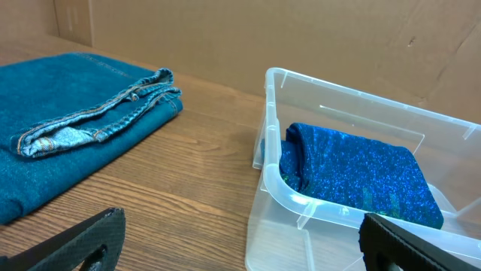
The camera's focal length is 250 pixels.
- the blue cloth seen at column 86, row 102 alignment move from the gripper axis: left 0.22 metres and down 0.04 metres
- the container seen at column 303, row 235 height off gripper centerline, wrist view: down 0.08 metres
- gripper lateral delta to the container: right 0.05 metres
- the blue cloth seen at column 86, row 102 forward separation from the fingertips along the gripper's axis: 0.25 metres
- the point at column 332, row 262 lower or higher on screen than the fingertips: lower
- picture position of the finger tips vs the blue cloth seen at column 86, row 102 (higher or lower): lower
